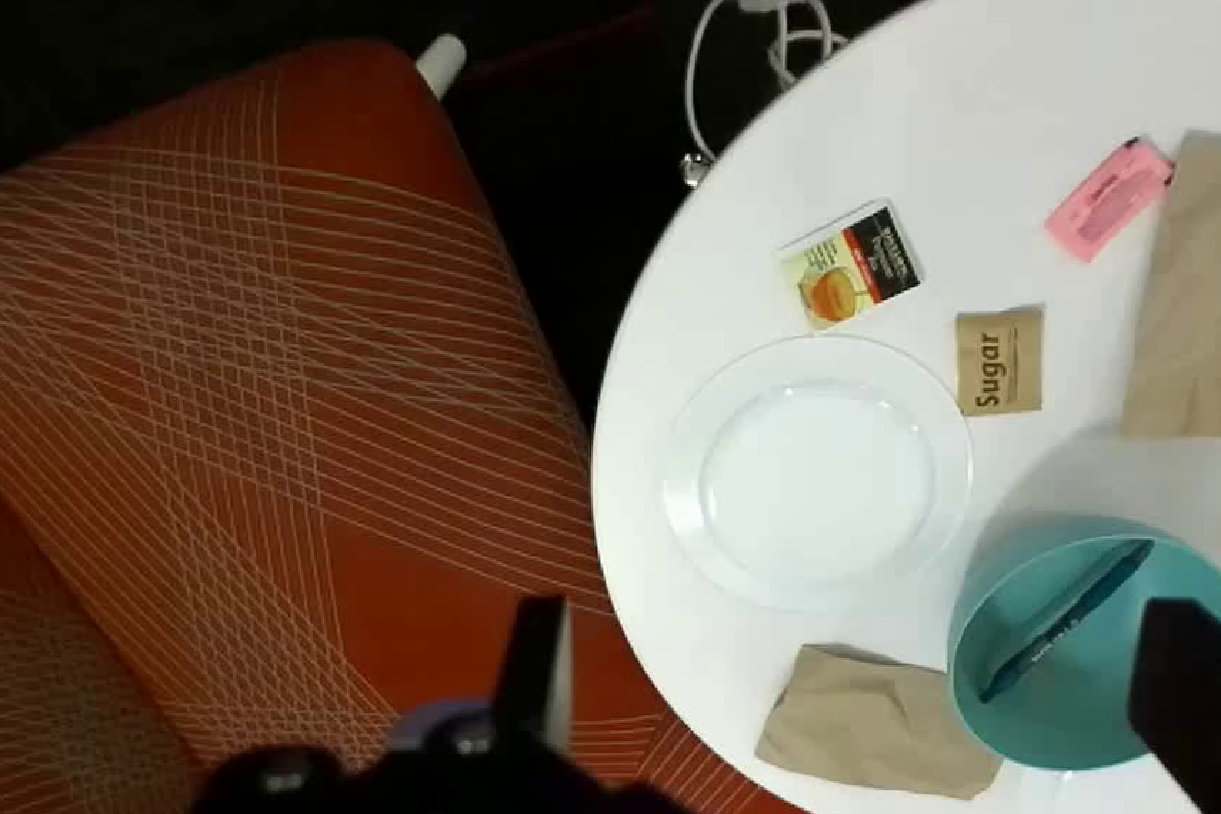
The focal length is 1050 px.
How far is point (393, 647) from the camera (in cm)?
102.4
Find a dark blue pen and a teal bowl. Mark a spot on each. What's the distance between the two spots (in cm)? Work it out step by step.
Dark blue pen: pixel (1021, 661), depth ≈ 66.3 cm
Teal bowl: pixel (1053, 726), depth ≈ 67.1 cm
Difference in the image plane ≈ 4.8 cm
Depth difference = 67.1 - 66.3 = 0.8 cm
Straight-line distance = √(difference in the image plane² + depth difference²) = √(4.8² + 0.8²) = 4.9 cm
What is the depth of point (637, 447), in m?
0.628
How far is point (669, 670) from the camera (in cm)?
70.6
